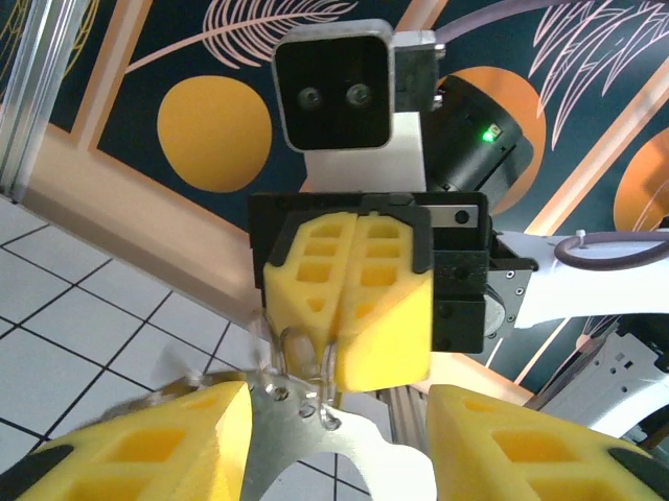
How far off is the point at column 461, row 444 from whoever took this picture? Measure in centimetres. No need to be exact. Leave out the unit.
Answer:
7
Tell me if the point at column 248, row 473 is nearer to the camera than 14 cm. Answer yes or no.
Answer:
Yes
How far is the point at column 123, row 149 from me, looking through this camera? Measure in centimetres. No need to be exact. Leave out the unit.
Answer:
65
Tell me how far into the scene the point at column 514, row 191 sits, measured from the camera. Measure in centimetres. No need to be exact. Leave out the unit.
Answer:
66
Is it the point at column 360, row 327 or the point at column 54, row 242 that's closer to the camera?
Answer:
point at column 360, row 327
